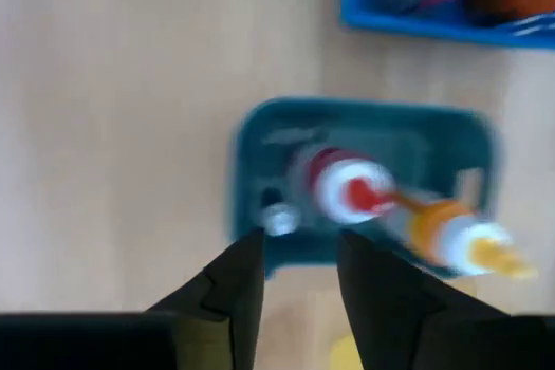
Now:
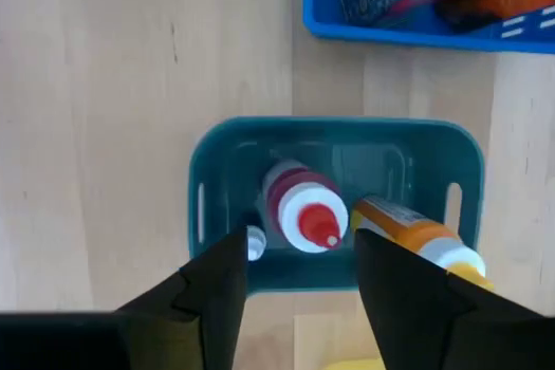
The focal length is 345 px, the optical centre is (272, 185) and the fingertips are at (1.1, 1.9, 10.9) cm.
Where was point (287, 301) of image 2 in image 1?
[306, 278]
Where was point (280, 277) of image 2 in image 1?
[305, 252]
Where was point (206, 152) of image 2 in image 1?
[248, 130]
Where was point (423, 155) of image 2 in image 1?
[440, 142]
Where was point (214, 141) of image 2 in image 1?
[255, 119]
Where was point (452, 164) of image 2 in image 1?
[469, 150]
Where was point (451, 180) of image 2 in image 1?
[468, 165]
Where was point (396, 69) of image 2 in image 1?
[416, 61]
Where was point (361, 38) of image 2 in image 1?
[392, 29]
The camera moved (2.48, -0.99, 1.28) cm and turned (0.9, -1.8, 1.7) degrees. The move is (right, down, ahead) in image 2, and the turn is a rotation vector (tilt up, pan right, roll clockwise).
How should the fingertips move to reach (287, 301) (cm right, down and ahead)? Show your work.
Same point in image 1: (306, 278)
Lens distortion: small
Corrected for the turn = (306, 278) rotated by (-0.9, 1.8, -1.7) degrees = (320, 283)
Shift in x = 320 - 287 = 33 px
Pixels from centre = 320 - 272 = 48 px
Depth = (focal length · move right - pixels from centre · move ahead) / shift = (345 · 2.48 - 48 · 1.28) / 33 = (855.6 - 61.44) / 33 = 794.16 / 33 = 24.1 cm
Right of the camera = (x - centre x) · depth / focal length = (287 - 272) · 24.1 / 345 = 1.0 cm
Down from the camera = (y - centre y) · depth / focal length = (301 - 185) · 24.1 / 345 = 8.1 cm
Offset = (right, down, depth) - fingertips = (1.0, 8.1, 24.1) - (1.1, 1.9, 10.9) = (-0.1, 6.2, 13.2) cm
Between the fingers? no
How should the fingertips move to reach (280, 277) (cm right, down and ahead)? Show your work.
Same point in image 1: (305, 252)
Lens distortion: small
Corrected for the turn = (305, 252) rotated by (-0.9, 1.8, -1.7) degrees = (318, 257)
Shift in x = 318 - 280 = 38 px
Pixels from centre = 318 - 272 = 46 px
Depth = (focal length · move right - pixels from centre · move ahead) / shift = (345 · 2.48 - 46 · 1.28) / 38 = (855.6 - 58.88) / 38 = 796.72 / 38 = 21.0 cm
Right of the camera = (x - centre x) · depth / focal length = (280 - 272) · 21.0 / 345 = 0.5 cm
Down from the camera = (y - centre y) · depth / focal length = (277 - 185) · 21.0 / 345 = 5.6 cm
Offset = (right, down, depth) - fingertips = (0.5, 5.6, 21.0) - (1.1, 1.9, 10.9) = (-0.6, 3.7, 10.1) cm
Between the fingers? no
